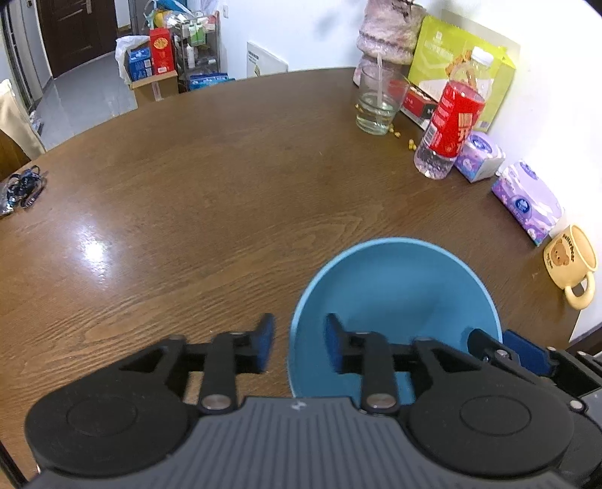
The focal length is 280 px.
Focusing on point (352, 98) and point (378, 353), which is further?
point (352, 98)

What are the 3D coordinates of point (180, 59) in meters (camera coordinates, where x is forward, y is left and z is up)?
(1.430, 0.804, 1.280)

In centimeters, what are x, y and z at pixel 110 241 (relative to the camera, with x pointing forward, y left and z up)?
(29.7, 24.2, 1.3)

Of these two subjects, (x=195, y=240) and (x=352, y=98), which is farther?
(x=352, y=98)

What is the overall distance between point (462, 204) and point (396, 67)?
13.78 inches

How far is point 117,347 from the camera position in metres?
0.233

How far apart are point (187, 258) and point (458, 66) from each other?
0.434 m

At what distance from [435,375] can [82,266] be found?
1.219 feet

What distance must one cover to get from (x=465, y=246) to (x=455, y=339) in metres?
0.221

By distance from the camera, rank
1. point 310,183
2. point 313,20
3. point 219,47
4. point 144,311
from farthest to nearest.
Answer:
point 219,47
point 313,20
point 310,183
point 144,311

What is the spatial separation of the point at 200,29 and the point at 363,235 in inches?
71.07

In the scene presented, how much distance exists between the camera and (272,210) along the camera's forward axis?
13.65 inches

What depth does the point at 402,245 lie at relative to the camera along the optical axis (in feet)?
0.601

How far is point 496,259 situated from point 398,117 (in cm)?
34.9

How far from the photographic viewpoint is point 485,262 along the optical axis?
1.121 ft

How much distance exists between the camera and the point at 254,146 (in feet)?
1.355

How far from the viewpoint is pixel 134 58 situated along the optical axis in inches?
49.16

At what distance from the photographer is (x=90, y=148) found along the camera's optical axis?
0.392 meters

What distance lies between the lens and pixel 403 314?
205 mm

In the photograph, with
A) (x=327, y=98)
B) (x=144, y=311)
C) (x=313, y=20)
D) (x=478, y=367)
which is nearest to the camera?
(x=478, y=367)

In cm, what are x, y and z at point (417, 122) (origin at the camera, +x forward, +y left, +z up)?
(50.5, -24.1, 26.7)

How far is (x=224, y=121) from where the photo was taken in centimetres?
44.6

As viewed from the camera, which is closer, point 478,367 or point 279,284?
point 478,367
